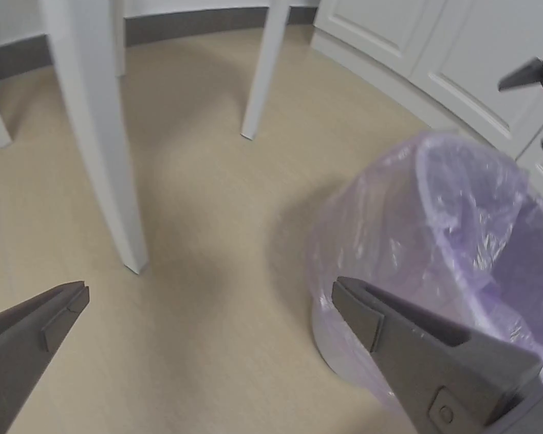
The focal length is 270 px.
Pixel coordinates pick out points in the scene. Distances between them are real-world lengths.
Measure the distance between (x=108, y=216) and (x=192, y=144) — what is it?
0.289 metres

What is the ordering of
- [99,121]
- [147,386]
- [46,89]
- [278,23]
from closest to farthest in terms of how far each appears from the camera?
[99,121] → [147,386] → [278,23] → [46,89]

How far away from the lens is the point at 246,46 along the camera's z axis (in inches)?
30.60

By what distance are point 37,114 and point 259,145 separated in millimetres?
478

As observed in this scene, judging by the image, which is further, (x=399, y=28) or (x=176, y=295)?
(x=399, y=28)

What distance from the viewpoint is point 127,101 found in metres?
0.481

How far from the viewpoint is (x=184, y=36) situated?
2.322 ft

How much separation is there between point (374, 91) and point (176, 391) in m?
0.924

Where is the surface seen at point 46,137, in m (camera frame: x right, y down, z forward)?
(-0.415, -0.132, 0.364)

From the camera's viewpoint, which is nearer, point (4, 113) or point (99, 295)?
point (99, 295)

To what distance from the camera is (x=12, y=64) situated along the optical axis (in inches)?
15.09

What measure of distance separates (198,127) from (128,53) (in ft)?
1.277

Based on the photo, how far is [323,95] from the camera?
703mm

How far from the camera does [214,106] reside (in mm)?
544

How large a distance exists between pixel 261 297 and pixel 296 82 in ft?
1.977

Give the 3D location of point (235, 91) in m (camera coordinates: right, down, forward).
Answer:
(-0.080, -0.305, 0.599)

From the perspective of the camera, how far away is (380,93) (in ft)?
2.700

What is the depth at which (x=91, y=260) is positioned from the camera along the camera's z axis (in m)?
0.302

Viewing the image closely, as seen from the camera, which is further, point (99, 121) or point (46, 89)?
point (46, 89)

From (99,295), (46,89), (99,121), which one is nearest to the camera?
(99,121)

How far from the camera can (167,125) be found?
47.1 cm

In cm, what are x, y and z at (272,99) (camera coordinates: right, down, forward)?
(1.1, -28.7, 62.3)

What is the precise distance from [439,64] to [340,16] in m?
0.365
